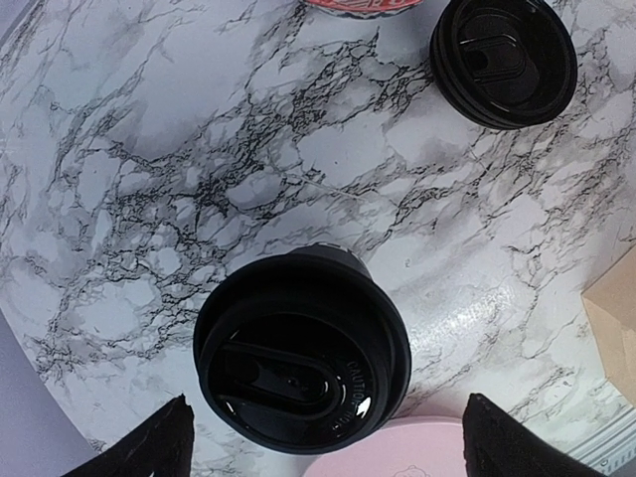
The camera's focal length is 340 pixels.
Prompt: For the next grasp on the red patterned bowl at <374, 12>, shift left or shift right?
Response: Right.

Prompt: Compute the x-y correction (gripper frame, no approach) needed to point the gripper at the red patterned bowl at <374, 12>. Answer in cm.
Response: Right by 2 centimetres; up by 14 centimetres.

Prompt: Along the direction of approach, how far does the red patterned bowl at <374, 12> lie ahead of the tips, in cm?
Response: Approx. 12 centimetres.

